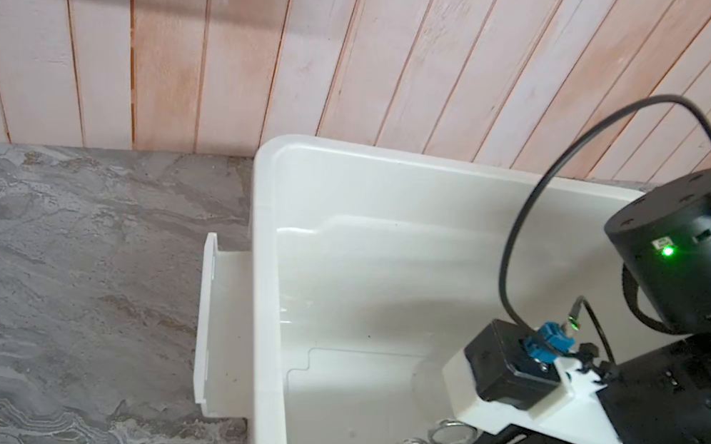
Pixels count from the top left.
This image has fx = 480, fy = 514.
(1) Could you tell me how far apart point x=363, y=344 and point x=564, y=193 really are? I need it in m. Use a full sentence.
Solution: The Euclidean distance from point x=363, y=344 to point x=564, y=193 measures 0.195 meters.
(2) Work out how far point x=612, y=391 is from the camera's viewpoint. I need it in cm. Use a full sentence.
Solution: Point x=612, y=391 sits 28.3 centimeters from the camera.
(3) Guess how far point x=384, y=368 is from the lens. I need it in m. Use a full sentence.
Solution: From the viewpoint of this photo, point x=384, y=368 is 0.422 meters away.
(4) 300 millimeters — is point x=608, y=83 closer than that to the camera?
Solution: no
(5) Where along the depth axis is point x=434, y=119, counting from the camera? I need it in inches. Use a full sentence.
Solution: The z-distance from the camera to point x=434, y=119 is 23.6 inches.
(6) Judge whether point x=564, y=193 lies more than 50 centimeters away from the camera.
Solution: no
